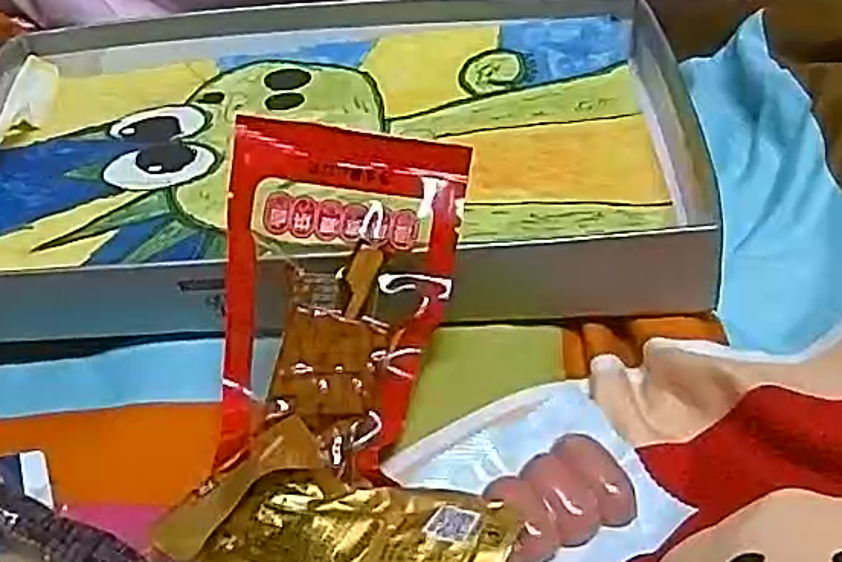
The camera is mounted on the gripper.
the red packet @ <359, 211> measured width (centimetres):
7.1
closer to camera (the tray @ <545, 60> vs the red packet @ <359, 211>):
red packet
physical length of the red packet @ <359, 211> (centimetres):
10.8
